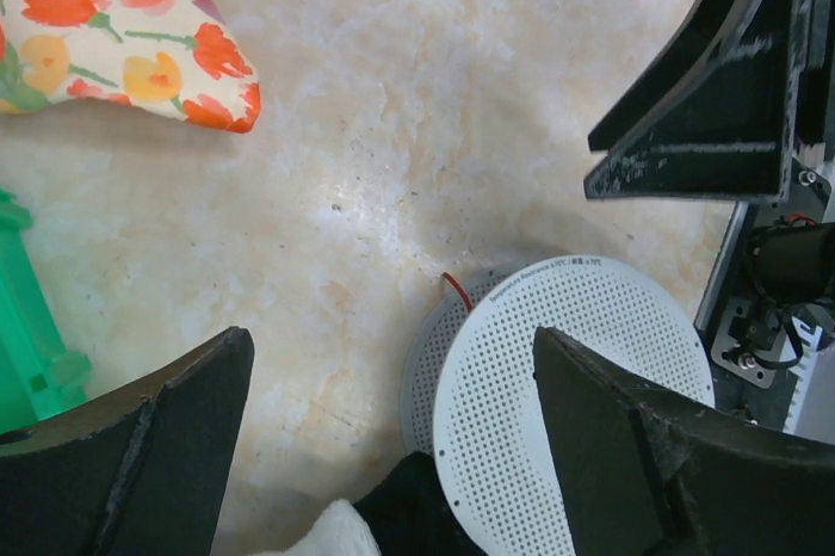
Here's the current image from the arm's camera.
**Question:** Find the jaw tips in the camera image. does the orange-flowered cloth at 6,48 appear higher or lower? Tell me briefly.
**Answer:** In the camera image, the orange-flowered cloth at 6,48 appears higher than the jaw tips.

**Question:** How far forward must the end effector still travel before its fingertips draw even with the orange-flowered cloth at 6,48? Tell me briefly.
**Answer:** Roughly 17.2 cm ahead of the tips.

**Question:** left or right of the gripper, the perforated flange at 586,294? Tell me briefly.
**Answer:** Confirmed: right.

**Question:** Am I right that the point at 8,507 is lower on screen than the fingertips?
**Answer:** Yes.

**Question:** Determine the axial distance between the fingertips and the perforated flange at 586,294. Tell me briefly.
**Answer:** Something like 11.3 cm.

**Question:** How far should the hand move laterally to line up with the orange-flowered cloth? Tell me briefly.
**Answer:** Maybe 19.7 cm left.

